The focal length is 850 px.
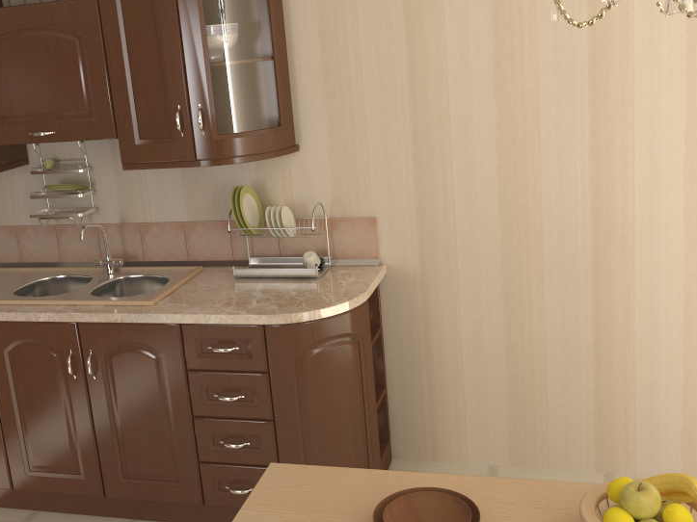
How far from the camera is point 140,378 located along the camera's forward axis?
9.92ft

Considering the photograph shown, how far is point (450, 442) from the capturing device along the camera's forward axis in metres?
3.46

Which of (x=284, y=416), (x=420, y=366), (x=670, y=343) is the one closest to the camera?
(x=284, y=416)

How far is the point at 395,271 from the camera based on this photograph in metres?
3.31

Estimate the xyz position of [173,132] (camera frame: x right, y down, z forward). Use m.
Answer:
(-0.63, -0.46, 3.05)

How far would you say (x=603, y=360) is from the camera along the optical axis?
10.5 ft

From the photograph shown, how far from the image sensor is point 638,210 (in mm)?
3033

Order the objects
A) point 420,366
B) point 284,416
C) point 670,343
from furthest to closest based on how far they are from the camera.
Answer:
1. point 420,366
2. point 670,343
3. point 284,416

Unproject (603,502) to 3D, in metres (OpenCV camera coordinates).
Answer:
(0.50, 0.48, 1.73)

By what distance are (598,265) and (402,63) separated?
3.33 feet

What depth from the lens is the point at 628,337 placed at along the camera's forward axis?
125 inches

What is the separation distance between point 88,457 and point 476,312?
5.10ft

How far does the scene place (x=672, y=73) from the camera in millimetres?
2882

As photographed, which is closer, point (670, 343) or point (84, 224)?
point (670, 343)

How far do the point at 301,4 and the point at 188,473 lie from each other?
176cm

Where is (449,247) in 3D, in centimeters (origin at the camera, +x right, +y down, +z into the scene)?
(38, -5, 323)

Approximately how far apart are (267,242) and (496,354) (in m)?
0.99

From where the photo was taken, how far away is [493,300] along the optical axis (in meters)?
3.25

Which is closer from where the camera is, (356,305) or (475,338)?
(356,305)

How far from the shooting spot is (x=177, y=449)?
306 cm

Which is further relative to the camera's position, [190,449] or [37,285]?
[37,285]

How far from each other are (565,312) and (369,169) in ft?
2.94

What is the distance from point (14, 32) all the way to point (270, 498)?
2.14 meters
